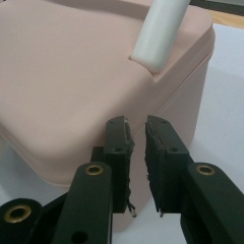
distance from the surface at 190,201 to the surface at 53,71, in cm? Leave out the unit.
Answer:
9.2
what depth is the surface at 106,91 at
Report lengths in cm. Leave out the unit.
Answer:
9.7
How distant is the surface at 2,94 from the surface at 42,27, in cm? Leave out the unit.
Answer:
7.9
